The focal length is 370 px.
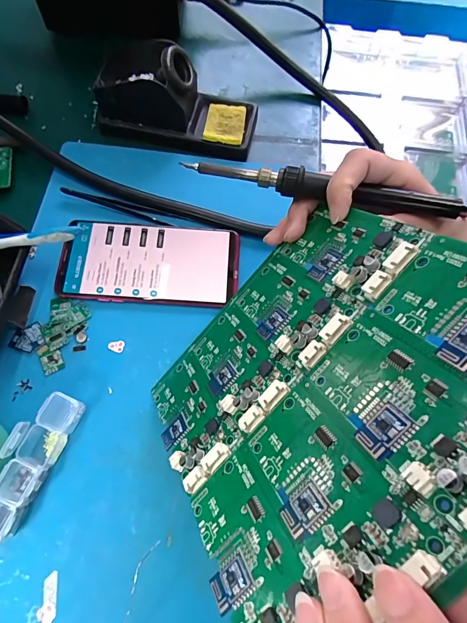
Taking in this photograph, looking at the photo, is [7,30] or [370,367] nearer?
[370,367]

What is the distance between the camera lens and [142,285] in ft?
1.01

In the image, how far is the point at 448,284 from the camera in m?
0.17

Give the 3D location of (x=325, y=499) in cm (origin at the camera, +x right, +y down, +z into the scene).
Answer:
(3.8, 7.9, 15.3)

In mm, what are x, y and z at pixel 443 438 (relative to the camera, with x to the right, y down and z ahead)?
(76, 47, 138)

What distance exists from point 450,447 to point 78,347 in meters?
0.26

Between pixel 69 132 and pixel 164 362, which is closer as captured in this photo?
pixel 164 362

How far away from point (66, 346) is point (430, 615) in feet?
0.89

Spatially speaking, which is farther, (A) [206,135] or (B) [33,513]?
(A) [206,135]

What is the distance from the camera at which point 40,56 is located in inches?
17.04

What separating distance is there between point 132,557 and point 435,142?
2.704 feet

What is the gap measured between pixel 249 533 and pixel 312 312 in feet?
0.38

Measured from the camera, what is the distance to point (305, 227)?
0.836 feet

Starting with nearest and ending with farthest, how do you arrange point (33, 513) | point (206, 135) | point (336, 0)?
point (33, 513) → point (206, 135) → point (336, 0)

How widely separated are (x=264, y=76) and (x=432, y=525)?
0.45 meters

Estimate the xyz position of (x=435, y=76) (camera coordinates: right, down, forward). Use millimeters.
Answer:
(457, -533, 871)

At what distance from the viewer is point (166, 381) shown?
0.28 meters

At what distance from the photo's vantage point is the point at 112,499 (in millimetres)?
251

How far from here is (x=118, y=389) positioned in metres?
0.28

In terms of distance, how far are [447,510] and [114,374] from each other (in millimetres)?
231

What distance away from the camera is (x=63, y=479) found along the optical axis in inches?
9.99

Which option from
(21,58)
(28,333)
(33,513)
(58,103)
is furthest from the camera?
(21,58)

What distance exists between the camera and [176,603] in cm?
23.3
